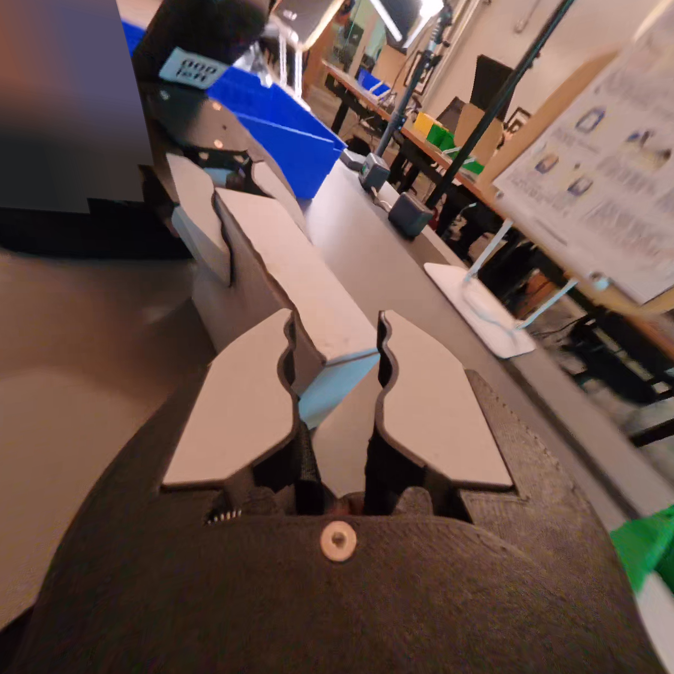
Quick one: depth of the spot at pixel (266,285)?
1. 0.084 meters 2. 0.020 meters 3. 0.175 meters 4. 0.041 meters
3

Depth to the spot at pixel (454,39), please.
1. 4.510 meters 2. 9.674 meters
1

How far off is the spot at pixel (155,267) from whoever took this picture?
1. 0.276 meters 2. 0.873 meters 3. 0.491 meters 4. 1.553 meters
1

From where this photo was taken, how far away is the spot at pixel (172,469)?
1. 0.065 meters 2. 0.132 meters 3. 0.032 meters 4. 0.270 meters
1

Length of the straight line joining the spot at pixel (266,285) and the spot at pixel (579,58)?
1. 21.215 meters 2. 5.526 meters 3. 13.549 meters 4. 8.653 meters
2

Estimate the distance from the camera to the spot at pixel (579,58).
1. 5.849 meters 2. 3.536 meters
2

